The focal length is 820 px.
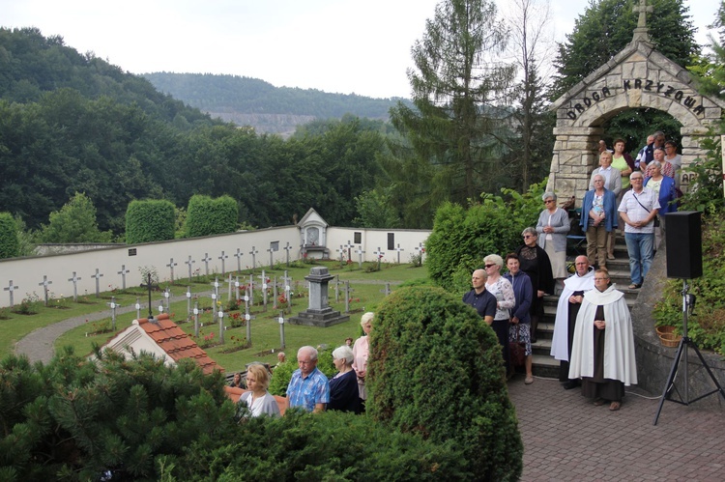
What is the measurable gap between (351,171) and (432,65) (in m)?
22.4

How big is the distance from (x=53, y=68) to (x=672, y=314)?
62.1 metres

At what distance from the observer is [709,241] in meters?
11.0

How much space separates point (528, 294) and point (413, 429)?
455cm

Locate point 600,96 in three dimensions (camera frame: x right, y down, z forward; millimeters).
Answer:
(4010, -2440, 13852)

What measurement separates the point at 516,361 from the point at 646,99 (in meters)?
5.59

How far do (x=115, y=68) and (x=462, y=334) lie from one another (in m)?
72.8

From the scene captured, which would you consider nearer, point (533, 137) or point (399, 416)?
point (399, 416)

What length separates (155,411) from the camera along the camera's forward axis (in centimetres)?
441

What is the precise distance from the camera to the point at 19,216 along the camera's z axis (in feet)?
141

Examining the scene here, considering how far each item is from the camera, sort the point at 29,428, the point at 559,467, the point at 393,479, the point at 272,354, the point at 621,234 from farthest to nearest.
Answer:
the point at 272,354, the point at 621,234, the point at 559,467, the point at 393,479, the point at 29,428

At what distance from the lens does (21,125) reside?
47781 millimetres

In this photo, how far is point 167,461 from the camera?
4312 millimetres

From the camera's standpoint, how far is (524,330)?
10.2 metres

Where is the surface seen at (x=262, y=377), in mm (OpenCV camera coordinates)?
(-823, 1122, 6773)

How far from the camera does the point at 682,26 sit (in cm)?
2366

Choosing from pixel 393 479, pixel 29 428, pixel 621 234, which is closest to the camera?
pixel 29 428

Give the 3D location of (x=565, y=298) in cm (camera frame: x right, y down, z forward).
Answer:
(245, 70, 989)

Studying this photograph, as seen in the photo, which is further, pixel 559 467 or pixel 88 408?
pixel 559 467

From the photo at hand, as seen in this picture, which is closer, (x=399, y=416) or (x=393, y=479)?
(x=393, y=479)

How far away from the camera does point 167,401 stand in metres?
4.58

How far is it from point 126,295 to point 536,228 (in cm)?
1579

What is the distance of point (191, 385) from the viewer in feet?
15.3
